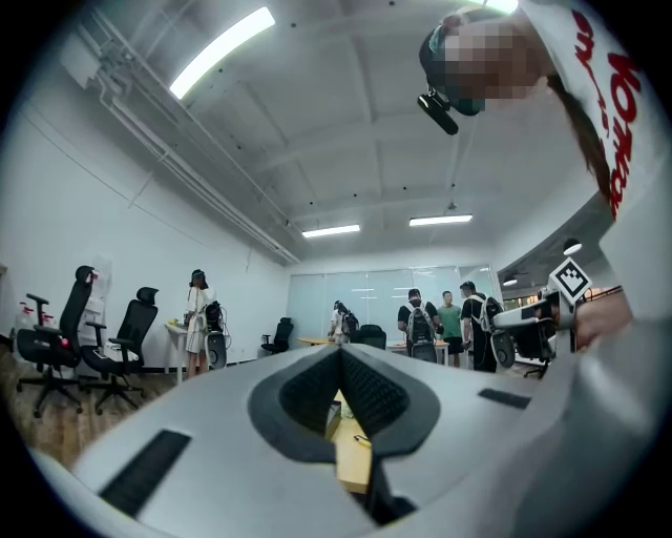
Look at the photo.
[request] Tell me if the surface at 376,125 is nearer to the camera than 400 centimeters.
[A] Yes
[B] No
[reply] A
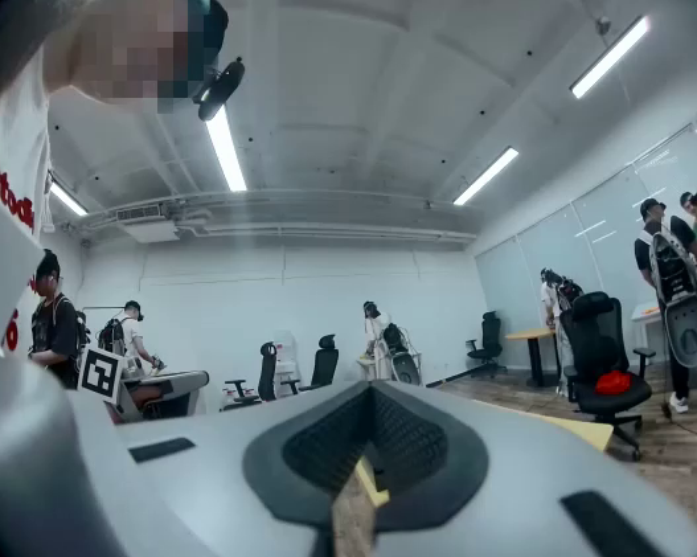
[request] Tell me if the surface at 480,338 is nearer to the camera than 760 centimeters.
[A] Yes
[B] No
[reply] A
